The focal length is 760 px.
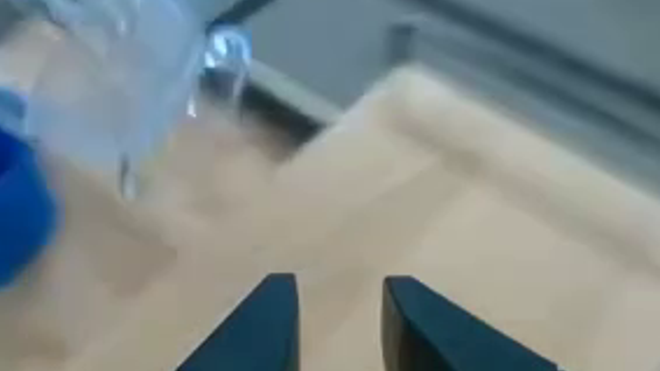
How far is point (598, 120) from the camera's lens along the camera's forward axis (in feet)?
5.830

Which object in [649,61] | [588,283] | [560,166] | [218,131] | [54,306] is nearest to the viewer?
[588,283]

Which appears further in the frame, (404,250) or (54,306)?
(54,306)

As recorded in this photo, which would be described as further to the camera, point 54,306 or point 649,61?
point 649,61

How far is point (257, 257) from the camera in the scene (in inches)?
14.18

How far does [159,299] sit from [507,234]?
165mm

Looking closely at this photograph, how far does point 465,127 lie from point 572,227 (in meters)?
0.078

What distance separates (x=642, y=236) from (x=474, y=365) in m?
0.309

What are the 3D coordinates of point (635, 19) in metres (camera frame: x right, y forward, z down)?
(0.784, 2.000, -0.427)

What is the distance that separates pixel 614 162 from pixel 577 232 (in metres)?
0.053

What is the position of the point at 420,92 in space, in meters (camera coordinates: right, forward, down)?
(0.049, 0.424, -0.052)

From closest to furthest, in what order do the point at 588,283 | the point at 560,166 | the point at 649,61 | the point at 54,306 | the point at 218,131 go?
the point at 588,283
the point at 560,166
the point at 54,306
the point at 218,131
the point at 649,61

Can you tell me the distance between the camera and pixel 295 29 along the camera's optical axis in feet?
6.660

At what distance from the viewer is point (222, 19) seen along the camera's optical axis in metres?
2.059

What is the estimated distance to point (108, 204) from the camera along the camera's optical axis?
22.26 inches

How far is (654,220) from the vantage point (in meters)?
0.365

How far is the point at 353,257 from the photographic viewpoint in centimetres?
35.9

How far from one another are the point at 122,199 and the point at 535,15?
1676mm

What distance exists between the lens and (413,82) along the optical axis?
0.428m

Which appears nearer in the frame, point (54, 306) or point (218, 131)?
point (54, 306)

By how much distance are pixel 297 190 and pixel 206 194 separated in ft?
0.659

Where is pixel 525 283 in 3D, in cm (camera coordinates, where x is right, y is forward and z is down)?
(8.7, 34.6, 4.4)

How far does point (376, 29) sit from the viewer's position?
2016mm
